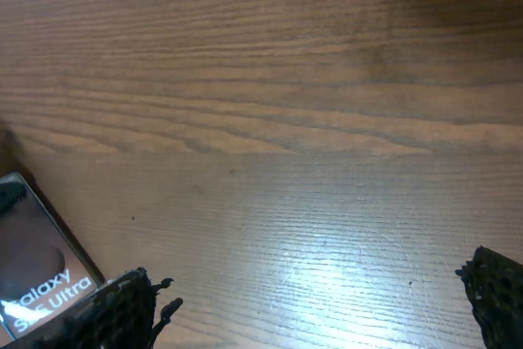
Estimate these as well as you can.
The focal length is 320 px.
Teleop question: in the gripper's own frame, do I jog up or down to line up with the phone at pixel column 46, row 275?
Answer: down
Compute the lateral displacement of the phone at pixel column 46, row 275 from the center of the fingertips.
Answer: 26.3 centimetres to the left
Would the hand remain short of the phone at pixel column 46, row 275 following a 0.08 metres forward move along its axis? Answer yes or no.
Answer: yes
